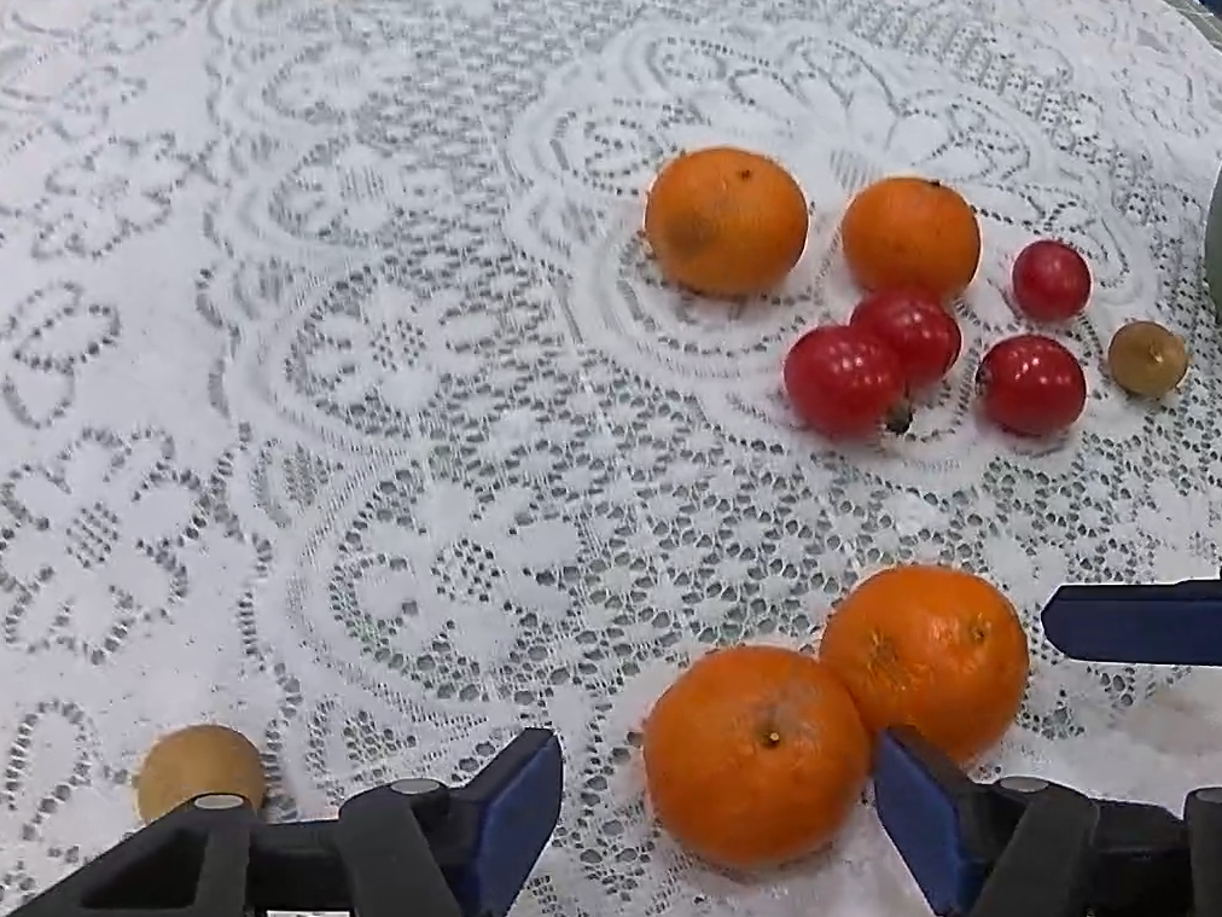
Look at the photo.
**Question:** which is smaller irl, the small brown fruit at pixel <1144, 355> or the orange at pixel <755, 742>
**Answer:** small brown fruit

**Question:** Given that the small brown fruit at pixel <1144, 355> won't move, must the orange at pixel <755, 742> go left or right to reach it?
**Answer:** right

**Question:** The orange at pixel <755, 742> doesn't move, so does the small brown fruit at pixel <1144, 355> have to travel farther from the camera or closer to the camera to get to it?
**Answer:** closer

